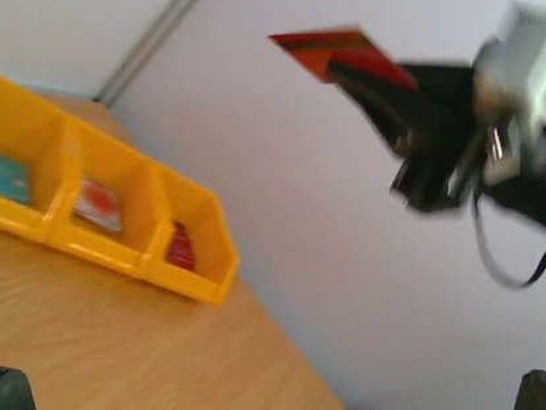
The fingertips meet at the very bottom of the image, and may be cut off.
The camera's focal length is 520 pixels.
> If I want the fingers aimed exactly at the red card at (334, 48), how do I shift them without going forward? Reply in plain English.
The sideways and vertical offset from the gripper's axis to the red card at (334, 48) is 3.2 centimeters to the right and 3.0 centimeters up.
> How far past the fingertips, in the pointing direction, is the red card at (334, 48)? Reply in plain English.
In the gripper's forward direction, the gap from the tips to the red card at (334, 48) measures 23.6 centimeters.
